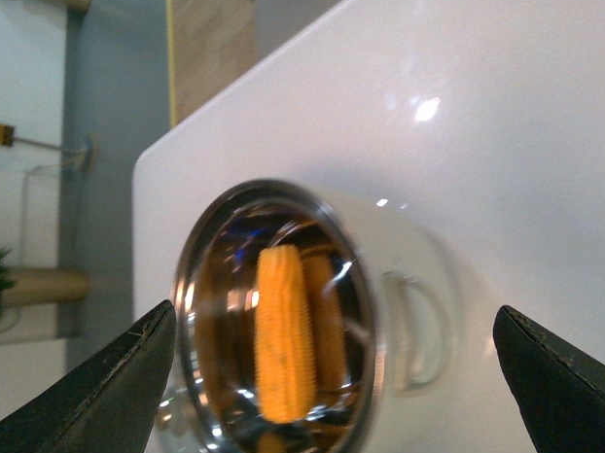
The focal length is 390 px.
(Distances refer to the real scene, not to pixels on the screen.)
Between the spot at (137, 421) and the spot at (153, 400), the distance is 6 mm.
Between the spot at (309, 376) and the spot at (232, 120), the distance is 414 mm.
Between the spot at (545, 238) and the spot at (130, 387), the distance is 328 mm.
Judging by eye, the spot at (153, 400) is 87 mm from the camera.
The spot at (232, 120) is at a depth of 594 mm.
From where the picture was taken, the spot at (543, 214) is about 314 mm away.
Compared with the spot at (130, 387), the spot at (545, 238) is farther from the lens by 233 mm.
